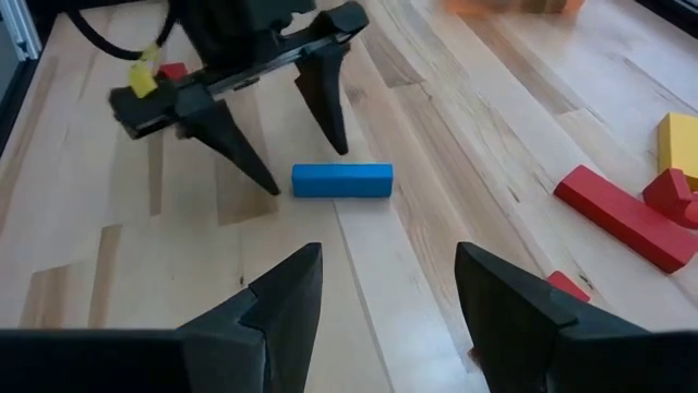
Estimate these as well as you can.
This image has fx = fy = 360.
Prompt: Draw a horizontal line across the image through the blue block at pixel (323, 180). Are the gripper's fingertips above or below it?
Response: below

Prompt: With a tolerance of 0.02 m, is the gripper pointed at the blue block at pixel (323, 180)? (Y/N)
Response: N

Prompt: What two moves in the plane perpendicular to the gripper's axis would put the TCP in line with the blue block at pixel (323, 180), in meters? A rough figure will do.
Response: left: 0.03, down: 0.03

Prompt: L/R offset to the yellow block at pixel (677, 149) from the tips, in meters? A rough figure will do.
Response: right: 0.25

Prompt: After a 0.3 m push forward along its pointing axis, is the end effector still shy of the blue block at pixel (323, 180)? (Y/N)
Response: N

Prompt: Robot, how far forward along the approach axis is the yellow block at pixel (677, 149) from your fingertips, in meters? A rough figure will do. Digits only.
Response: 0.18

